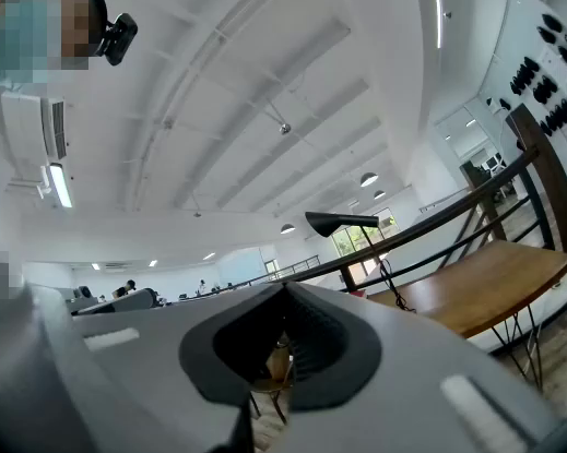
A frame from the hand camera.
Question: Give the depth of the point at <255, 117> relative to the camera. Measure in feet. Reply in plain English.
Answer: The point at <255, 117> sits about 7.4 ft away.

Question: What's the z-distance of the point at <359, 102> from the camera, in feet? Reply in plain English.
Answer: About 8.7 ft.

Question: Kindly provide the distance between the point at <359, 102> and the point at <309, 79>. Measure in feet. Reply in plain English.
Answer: Best guess: 4.5 ft.

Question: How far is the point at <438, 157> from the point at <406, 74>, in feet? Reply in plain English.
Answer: I get 6.0 ft.

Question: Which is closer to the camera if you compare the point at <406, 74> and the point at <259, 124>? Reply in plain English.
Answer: The point at <406, 74> is closer to the camera.

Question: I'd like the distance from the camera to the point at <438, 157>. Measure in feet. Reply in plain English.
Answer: Maybe 7.0 ft.

